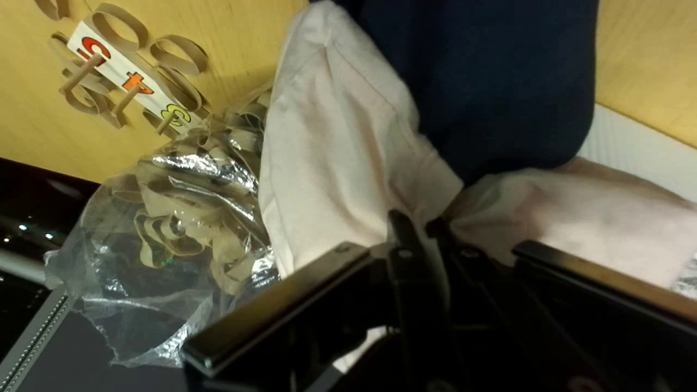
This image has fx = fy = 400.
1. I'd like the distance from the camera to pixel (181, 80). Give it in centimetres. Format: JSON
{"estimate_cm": 38.6}
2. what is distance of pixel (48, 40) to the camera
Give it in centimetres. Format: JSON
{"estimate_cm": 40.3}
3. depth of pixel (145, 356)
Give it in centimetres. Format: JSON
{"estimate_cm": 28.3}
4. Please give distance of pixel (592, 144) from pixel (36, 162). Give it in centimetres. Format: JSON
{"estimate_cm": 86.4}
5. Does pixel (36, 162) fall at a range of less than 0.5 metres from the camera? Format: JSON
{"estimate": false}
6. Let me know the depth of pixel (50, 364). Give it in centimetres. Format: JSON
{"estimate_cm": 57.8}
